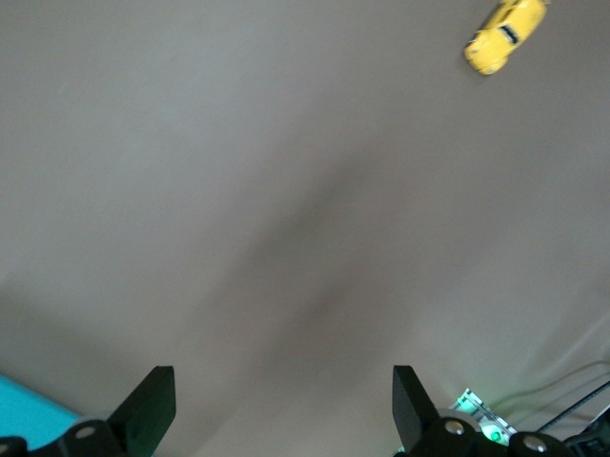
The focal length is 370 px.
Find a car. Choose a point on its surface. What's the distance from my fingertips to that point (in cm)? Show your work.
Where the fingertips would meet: at (284, 372), depth ≈ 16.4 cm
Car: at (504, 36), depth ≈ 41.8 cm
Forward = object depth - fingertip depth = 41.8 - 16.4 = 25.4 cm
Right of the fingertips ≈ 23.5 cm
Down from the fingertips ≈ -28.6 cm
Distance = √(forward² + right² + down²) = √(25.4² + 23.5² + (-28.6)²) = 44.9 cm
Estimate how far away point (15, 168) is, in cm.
39.5
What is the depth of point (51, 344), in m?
0.455
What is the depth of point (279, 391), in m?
0.534
